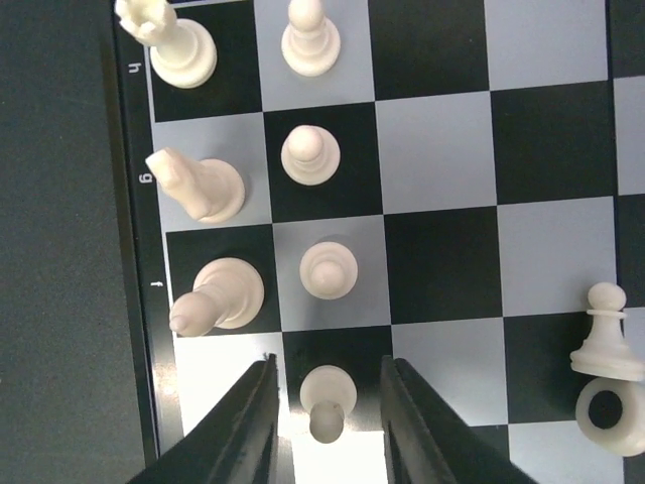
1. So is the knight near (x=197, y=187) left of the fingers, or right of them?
left
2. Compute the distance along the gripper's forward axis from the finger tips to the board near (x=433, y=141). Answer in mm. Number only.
39
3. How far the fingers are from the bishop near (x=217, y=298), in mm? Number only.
33
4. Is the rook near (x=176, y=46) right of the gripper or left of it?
left
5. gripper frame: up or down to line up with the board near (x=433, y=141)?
up
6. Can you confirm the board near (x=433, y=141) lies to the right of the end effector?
Yes.
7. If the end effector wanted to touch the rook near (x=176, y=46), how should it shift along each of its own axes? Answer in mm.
39 left, 73 up, 37 forward
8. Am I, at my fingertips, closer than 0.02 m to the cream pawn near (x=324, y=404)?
Yes.
